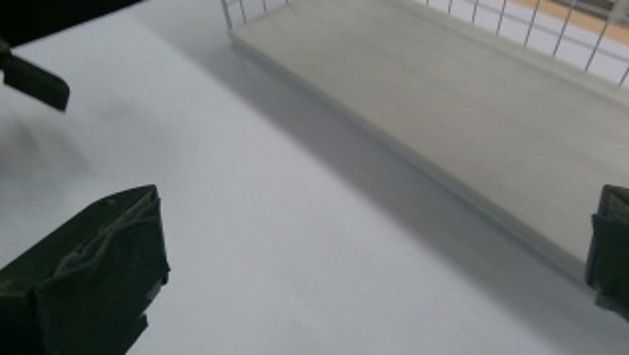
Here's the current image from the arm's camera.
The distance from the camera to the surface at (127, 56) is 404 millimetres.
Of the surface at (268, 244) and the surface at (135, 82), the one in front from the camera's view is the surface at (268, 244).
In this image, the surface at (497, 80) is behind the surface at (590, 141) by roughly 50 millimetres.
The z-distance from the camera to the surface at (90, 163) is 314 millimetres.
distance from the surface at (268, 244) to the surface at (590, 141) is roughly 210 millimetres
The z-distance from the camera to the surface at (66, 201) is 293 millimetres.
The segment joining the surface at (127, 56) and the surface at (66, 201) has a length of 169 millimetres.
